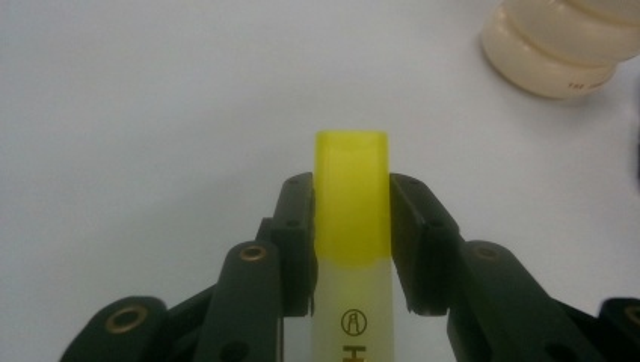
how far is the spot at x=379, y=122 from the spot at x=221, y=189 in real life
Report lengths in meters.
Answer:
0.111 metres
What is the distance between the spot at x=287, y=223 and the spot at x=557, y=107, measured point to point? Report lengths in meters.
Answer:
0.270 metres
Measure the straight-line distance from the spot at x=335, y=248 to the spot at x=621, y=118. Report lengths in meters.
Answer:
0.297 metres
